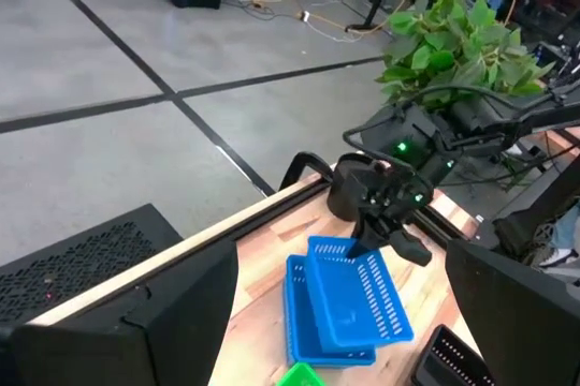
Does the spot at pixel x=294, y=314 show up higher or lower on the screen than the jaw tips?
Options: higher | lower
lower
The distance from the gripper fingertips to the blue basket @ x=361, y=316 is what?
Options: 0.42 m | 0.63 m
0.42 m
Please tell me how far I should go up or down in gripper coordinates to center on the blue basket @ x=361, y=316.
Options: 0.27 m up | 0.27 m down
0.27 m down
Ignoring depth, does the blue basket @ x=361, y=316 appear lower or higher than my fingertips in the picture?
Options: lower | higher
lower
